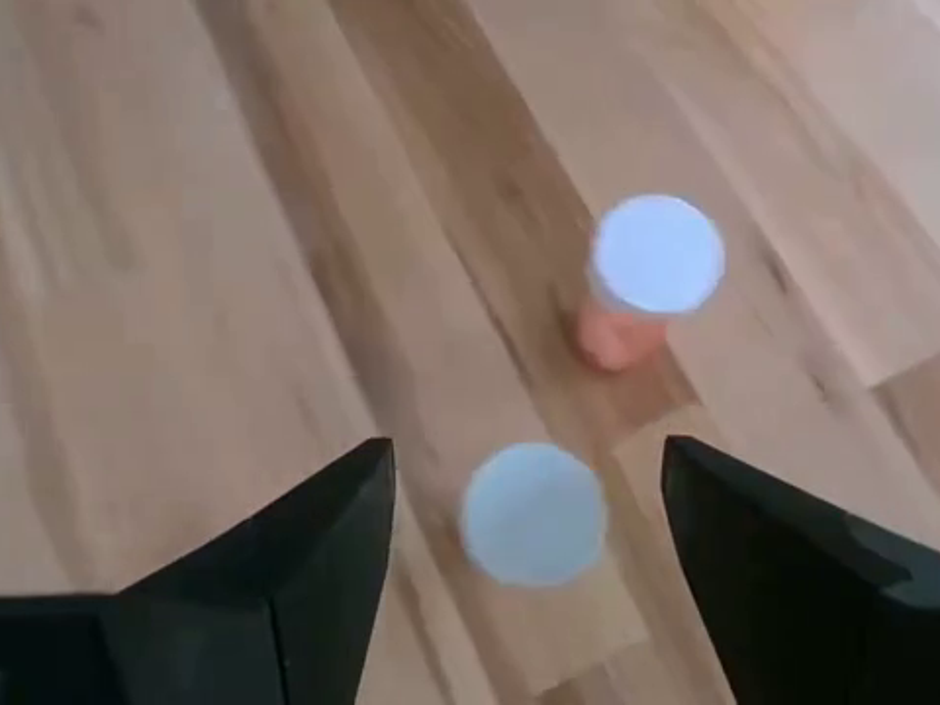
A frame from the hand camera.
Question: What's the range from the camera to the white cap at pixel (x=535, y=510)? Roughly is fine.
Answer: It's about 12 centimetres away.

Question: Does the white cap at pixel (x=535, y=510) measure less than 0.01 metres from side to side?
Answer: No.

